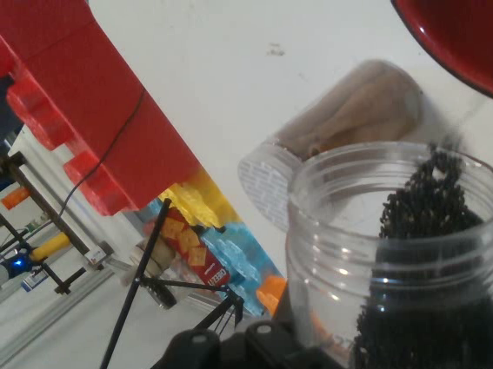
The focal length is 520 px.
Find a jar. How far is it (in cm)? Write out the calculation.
Location: (374, 104)
Opposite edges: (253, 202), (410, 77)
Size in the image = √((410 − 253)² + (202 − 77)²) = 201 px
Actual size ≈ 13.0 cm
Depth = focal length × actual size / size in the image = 520 × 13.0 / 201 = 33.6 cm
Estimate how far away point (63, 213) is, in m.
2.026
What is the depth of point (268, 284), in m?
1.073
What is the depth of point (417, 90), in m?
0.344
